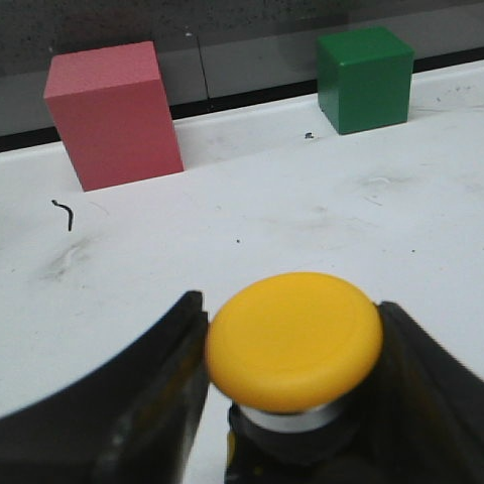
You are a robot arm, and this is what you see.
<question>Answer right or left: where is the green cube at x=366, y=63 relative to the red cube at x=106, y=100 in the photo?</question>
<answer>right</answer>
<question>Is the red cube at x=106, y=100 too wide to fit between gripper fingers that open to 10 centimetres? Answer yes or no.</question>
<answer>no</answer>
<question>The green cube at x=366, y=63 narrower than 10 centimetres? Answer yes or no.</question>
<answer>yes</answer>
